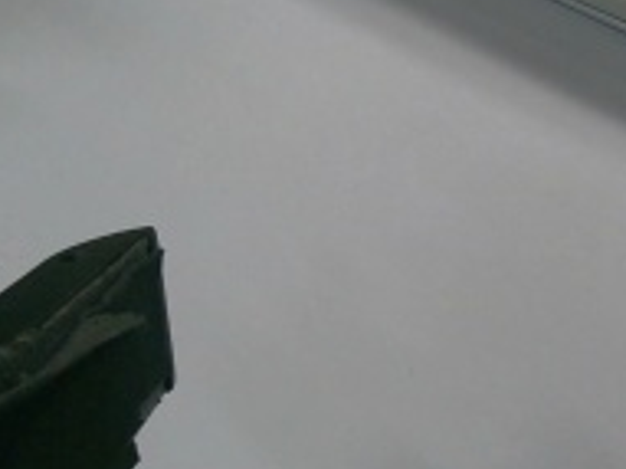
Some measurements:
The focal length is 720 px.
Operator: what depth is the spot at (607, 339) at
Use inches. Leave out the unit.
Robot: 7.5
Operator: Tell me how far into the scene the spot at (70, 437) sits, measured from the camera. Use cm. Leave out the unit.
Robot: 7.4
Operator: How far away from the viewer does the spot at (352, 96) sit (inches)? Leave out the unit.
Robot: 10.5
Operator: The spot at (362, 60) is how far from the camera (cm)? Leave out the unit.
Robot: 28.0
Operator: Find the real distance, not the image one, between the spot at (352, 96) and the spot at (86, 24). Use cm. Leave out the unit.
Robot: 12.4
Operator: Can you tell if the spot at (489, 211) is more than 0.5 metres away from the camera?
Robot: nope
